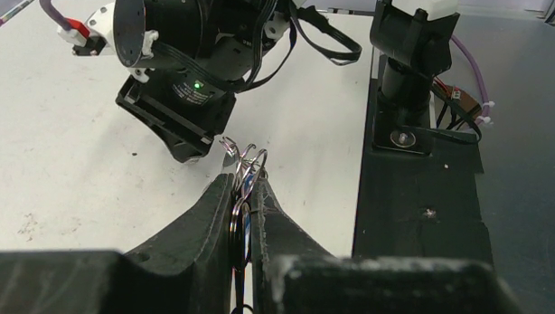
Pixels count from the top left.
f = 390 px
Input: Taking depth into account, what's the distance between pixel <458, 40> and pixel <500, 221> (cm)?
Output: 34.6 cm
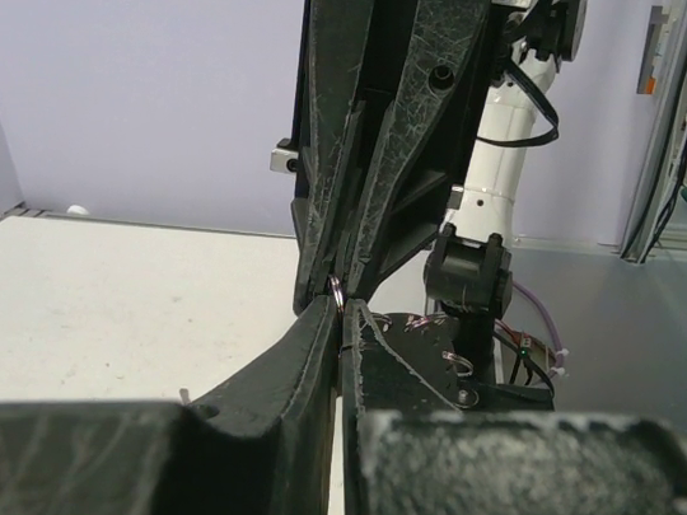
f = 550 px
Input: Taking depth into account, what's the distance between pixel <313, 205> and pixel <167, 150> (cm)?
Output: 81.3 cm
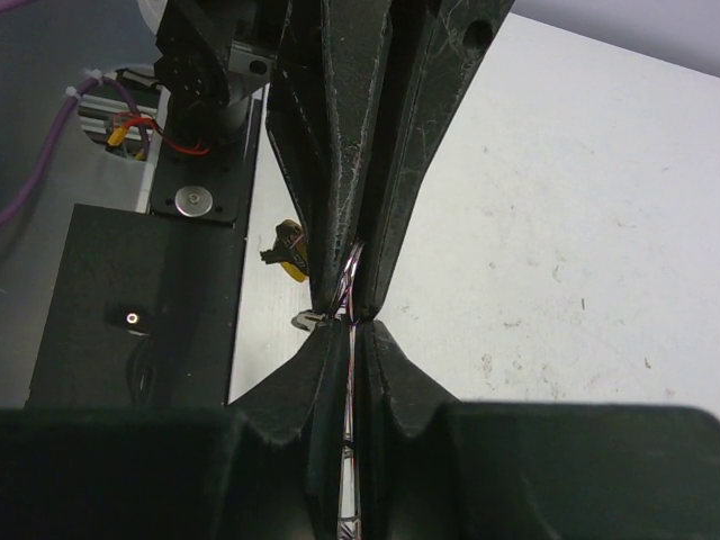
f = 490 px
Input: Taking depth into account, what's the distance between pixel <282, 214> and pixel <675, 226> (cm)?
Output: 48.0 cm
